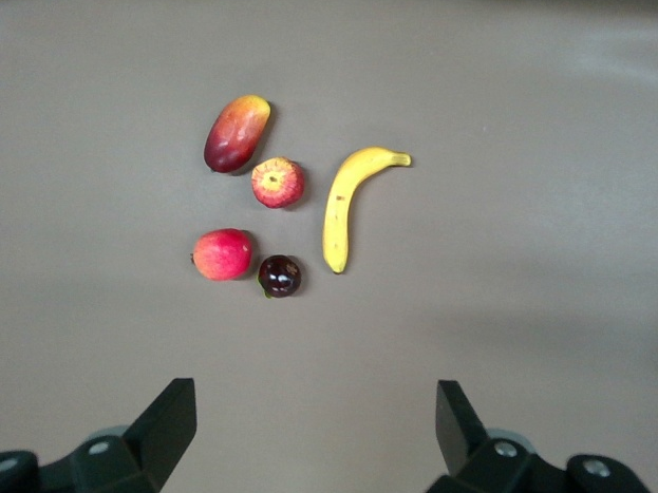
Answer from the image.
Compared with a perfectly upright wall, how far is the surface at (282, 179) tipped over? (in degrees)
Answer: 85°
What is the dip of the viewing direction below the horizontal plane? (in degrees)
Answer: 81°
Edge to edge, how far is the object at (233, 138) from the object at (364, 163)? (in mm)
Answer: 120 mm
